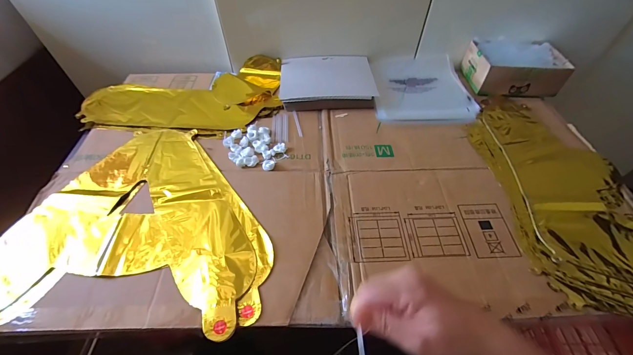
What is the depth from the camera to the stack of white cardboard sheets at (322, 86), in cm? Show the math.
Opposite edges: (279, 88), (375, 83)
Real span parallel to the image plane ≈ 21.7 cm
Span in the image = √((375 - 279)² + (88 - 83)²) = 96 px
Focal length ≈ 280 px
Depth = focal length · real span / span in the image = 280 · 21.7 / 96 = 63.3 cm
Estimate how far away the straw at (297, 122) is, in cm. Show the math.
Opposite edges: (294, 111), (301, 137)
Real span parallel to the image plane ≈ 5.6 cm
Span in the image = √((301 - 294)² + (137 - 111)²) = 27 px
Depth = focal length · real span / span in the image = 280 · 5.6 / 27 = 58.1 cm
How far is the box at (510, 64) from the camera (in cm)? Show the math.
Opposite edges: (460, 66), (574, 69)
Real span parallel to the image plane ≈ 26.2 cm
Span in the image = √((574 - 460)² + (69 - 66)²) = 114 px
Depth = focal length · real span / span in the image = 280 · 26.2 / 114 = 64.4 cm
